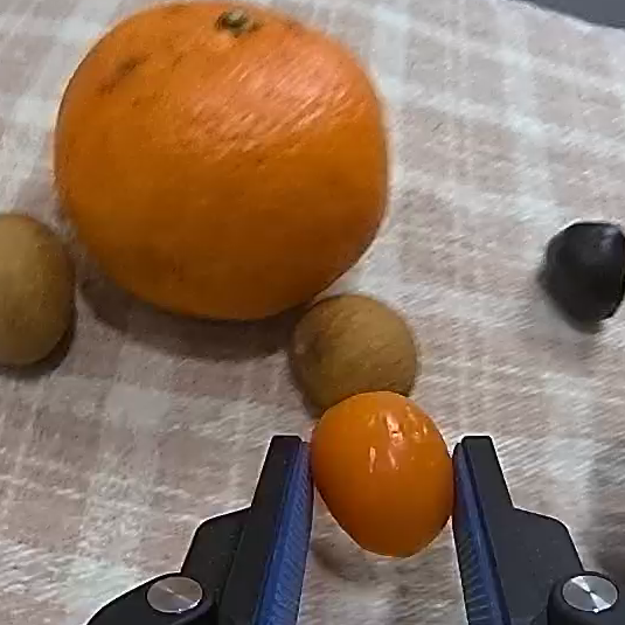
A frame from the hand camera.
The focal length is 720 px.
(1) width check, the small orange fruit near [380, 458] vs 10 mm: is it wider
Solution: Yes
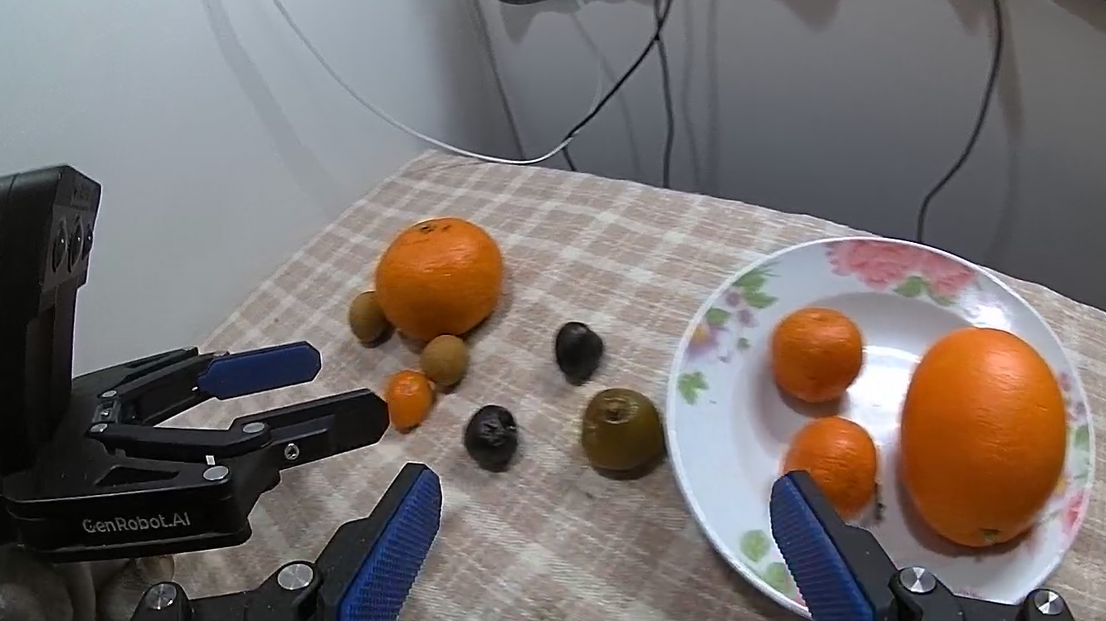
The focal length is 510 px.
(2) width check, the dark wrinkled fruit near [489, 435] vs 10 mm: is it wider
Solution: Yes
